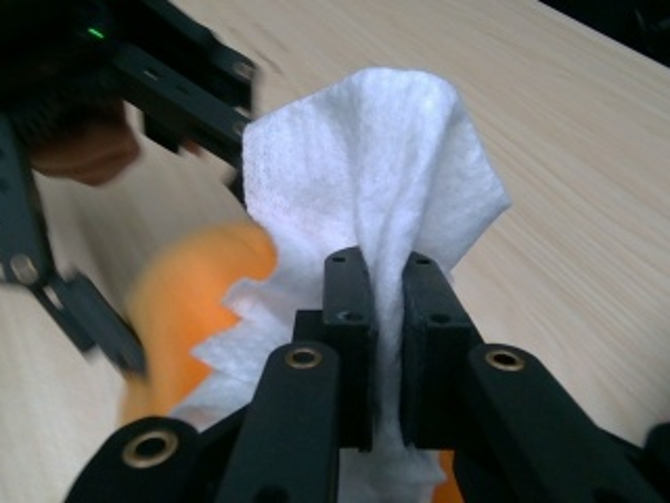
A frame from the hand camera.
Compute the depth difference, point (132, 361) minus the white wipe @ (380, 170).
0.023 metres
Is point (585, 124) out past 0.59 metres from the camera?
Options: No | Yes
No
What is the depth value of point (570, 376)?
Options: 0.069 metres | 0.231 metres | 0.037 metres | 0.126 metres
0.231 metres
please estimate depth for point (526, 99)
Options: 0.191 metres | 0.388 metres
0.388 metres
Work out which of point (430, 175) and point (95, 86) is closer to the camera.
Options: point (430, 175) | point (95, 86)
point (430, 175)
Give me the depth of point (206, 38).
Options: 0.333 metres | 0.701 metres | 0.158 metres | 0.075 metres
0.158 metres
